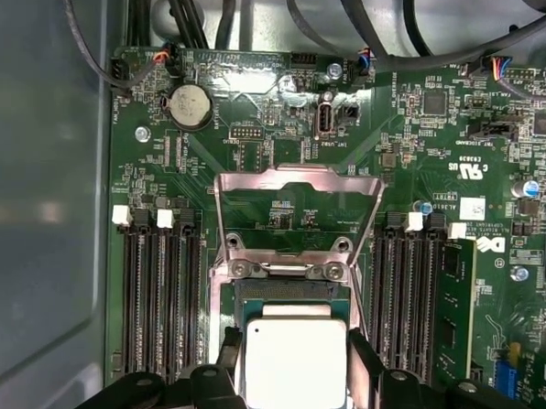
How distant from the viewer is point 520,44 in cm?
19.9

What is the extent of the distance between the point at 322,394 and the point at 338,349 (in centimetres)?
2.0

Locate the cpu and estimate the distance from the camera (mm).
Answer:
(296, 365), 144 mm

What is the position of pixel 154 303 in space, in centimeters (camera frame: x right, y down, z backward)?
(-6.0, 5.0, -18.1)

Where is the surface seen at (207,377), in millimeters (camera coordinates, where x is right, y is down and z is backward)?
(-19, 50, -102)

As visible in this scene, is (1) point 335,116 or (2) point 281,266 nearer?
(2) point 281,266

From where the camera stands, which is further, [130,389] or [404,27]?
[404,27]

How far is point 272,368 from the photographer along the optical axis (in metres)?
0.144

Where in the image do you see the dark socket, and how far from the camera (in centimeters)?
(293, 297), 15.2 centimeters

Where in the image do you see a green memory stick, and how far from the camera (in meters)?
(455, 311), 0.165 meters

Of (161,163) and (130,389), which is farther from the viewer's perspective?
(161,163)

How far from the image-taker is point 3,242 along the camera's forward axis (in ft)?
0.369

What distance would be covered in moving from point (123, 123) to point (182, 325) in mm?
106

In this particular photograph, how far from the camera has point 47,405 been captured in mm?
137

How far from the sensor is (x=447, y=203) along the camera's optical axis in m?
0.187

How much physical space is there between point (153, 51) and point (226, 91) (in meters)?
0.042

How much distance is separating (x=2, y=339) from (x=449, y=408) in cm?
13.7

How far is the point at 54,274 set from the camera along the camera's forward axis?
14.1cm

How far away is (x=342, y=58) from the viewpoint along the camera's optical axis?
18.6 centimetres

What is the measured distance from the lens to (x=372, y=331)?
0.601ft
